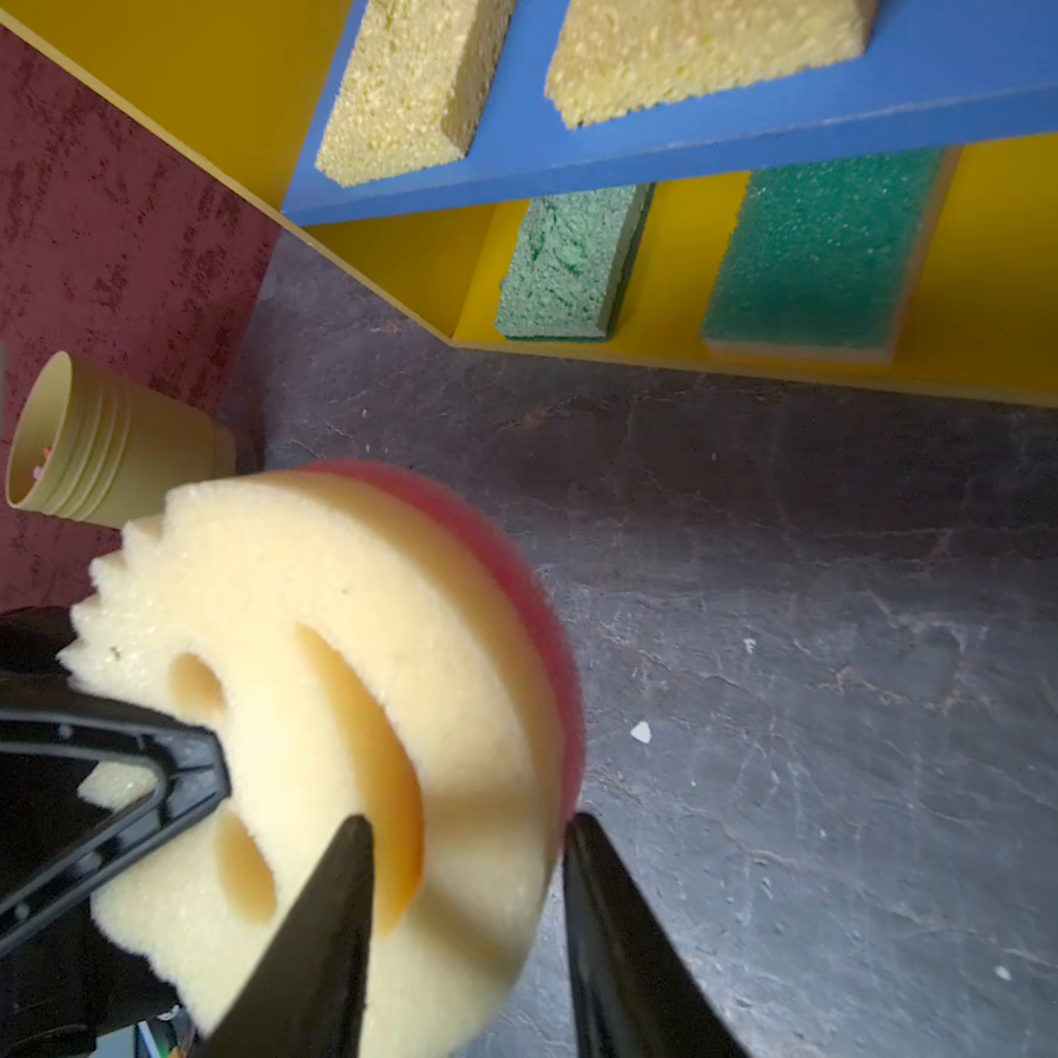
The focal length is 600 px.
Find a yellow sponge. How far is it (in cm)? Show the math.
Position in the image: (643, 53)
Edges: (552, 63), (831, 63)
Size in pixels = 831 - 552 = 279 px
Actual size ~ 6.9 cm
Depth = focal length * actual size / size in pixels = 600 * 6.9 / 279 = 14.8 cm
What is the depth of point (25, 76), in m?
0.50
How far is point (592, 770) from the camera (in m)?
0.28
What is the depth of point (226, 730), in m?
0.11
